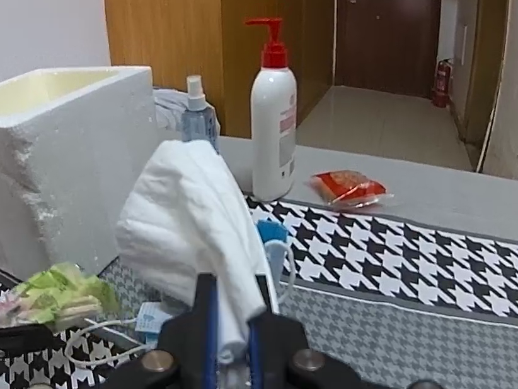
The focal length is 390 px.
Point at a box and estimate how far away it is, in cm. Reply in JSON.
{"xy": [39, 158], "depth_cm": 24.8}
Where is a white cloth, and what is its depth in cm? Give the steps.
Pixel: (186, 221)
Edge pixels: (160, 289), (246, 205)
Span in pixels = sqrt((246 - 160)^2 + (289 - 205)^2) = 120 px
Physical span ≈ 4.3 cm
Distance = focal length * physical span / span in pixels = 390 * 4.3 / 120 = 14.0 cm
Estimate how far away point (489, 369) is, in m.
0.21
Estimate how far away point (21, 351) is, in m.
0.19
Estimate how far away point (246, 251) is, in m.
0.12
